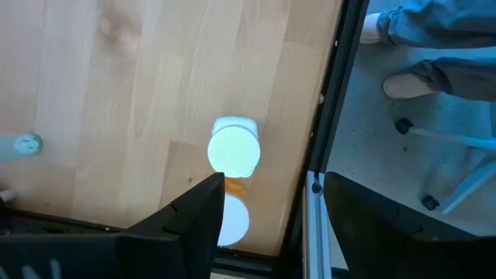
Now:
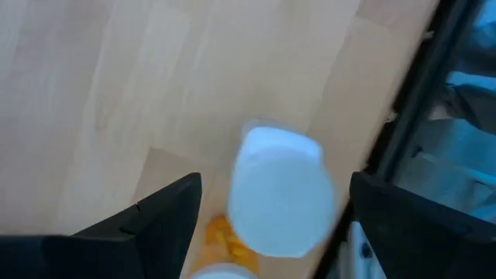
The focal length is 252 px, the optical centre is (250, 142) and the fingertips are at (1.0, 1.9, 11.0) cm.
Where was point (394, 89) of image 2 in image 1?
[319, 81]
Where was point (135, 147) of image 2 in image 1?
[161, 143]
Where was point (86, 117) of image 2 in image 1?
[130, 129]
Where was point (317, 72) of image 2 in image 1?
[265, 81]
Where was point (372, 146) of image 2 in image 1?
[312, 121]
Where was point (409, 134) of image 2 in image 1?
[334, 110]
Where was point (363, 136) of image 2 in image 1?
[304, 115]
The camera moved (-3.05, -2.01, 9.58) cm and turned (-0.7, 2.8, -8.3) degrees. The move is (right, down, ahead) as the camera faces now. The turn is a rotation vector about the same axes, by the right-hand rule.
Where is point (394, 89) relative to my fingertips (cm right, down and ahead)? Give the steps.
Match in image 1: (319, 81)
Lens distortion: small
Corrected for the turn = (319, 81) rotated by (0.7, -2.8, 8.3) degrees = (314, 88)
Shift in x = 314 − 394 = -80 px
Pixels from centre = 314 − 250 = 64 px
Depth = (focal length × move right − pixels from centre × move ahead) ÷ shift = (252 × (-3.05) − 64 × 9.58) ÷ (-80) = (-768.6 − 613.12) ÷ (-80) = -1381.72 ÷ (-80) = 17.3 cm
Right of the camera = (x − centre x) × depth ÷ focal length = (394 − 250) × 17.3 ÷ 252 = 9.9 cm
Down from the camera = (y − centre y) × depth ÷ focal length = (89 − 142) × 17.3 ÷ 252 = -3.6 cm
From the fingertips = (right, down, depth) − fingertips = (9.9, -3.6, 17.3) − (1.0, 1.9, 11.0) = (8.9, -5.5, 6.3) cm
Is that point where the fingertips would close? no
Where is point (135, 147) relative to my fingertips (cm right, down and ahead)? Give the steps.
Match in image 1: (161, 143)
Lens distortion: small
Corrected for the turn = (161, 143) rotated by (0.7, -2.8, 8.3) degrees = (148, 126)
Shift in y = 126 − 147 = -21 px
Pixels from centre = 126 − 142 = -16 px
Depth = (focal length × move down − pixels from centre × move ahead) ÷ shift = (252 × (-2.01) − (-16) × 9.58) ÷ (-21) = (-506.52 − (-153.28)) ÷ (-21) = -353.24 ÷ (-21) = 16.8 cm
Right of the camera = (x − centre x) × depth ÷ focal length = (135 − 250) × 16.8 ÷ 252 = -7.7 cm
Down from the camera = (y − centre y) × depth ÷ focal length = (147 − 142) × 16.8 ÷ 252 = 0.3 cm
From the fingertips = (right, down, depth) − fingertips = (-7.7, 0.3, 16.8) − (1.0, 1.9, 11.0) = (-8.7, -1.6, 5.8) cm
Is that point where the fingertips would close? no
